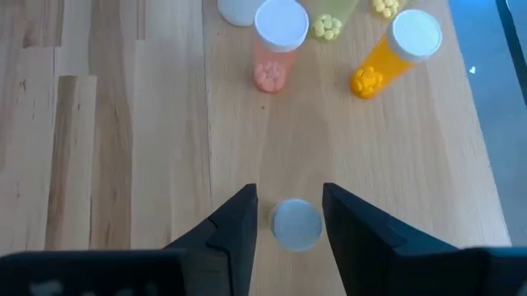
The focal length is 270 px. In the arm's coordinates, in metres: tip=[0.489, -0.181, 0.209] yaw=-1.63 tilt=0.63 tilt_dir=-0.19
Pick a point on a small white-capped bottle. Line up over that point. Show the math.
Small white-capped bottle: at (297, 224)
Going straight down, the gripper lands at: (275, 203)
Offset right in the image: about 0.001 m
Offset up in the image: about -0.012 m
Image right, in the arm's axes = (cos(yaw), sin(yaw)) = (cos(-1.63), sin(-1.63)) = (-0.059, -0.998)
Image up, in the arm's axes = (-sin(yaw), cos(yaw)) = (0.998, -0.059)
Move = offset right * image right + offset up * image up = 0.001 * (-0.059, -0.998) + (-0.012) * (0.998, -0.059) = (-0.012, 0.000) m
Goal = tip + move = (0.489, -0.181) + (-0.012, 0.000) = (0.477, -0.181) m
Length of the move = sqrt((-0.012)^2 + 0.000^2) = 0.012 m
Lined up before moving (within 0.02 m)? 0.012 < 0.02, so yes
